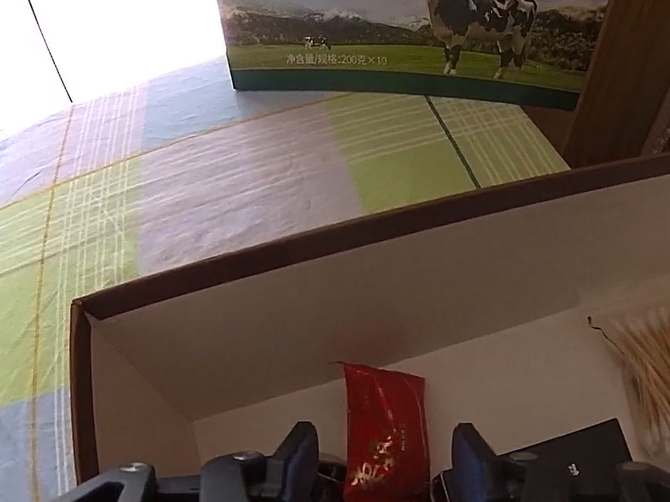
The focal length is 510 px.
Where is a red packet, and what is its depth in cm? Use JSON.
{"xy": [387, 481], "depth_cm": 19.8}
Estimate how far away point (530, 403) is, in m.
0.250
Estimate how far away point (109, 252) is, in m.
0.298
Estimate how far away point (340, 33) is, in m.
0.327
